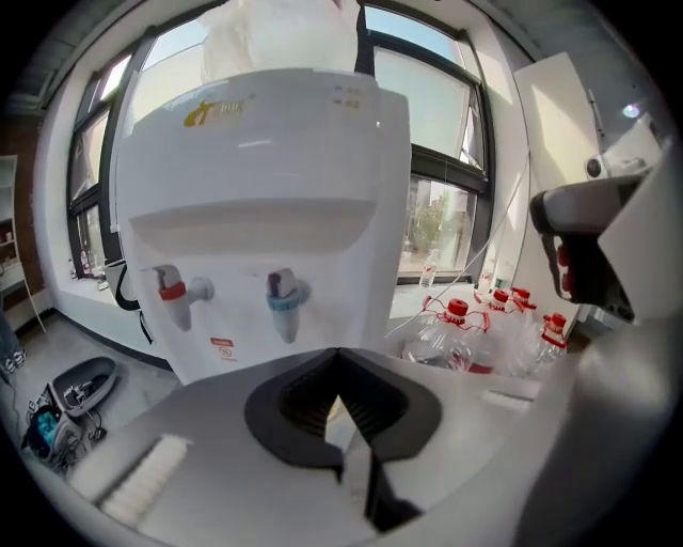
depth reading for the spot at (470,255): 94.8 centimeters.
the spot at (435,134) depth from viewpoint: 71.3 centimeters.
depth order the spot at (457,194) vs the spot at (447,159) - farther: The spot at (457,194).
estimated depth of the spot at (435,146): 75.2 centimeters.
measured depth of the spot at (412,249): 91.3 centimeters.
